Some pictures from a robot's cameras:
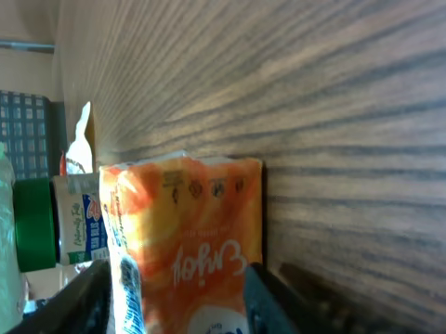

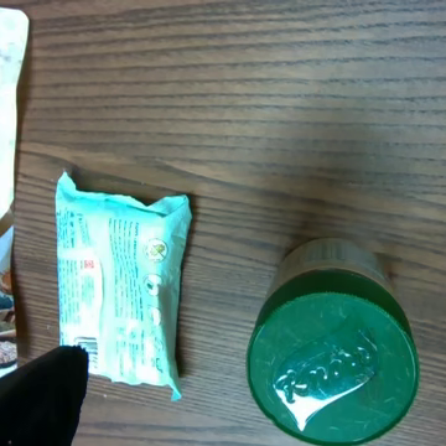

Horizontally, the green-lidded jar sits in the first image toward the left.
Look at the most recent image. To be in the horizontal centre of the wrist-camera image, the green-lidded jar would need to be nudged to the left.
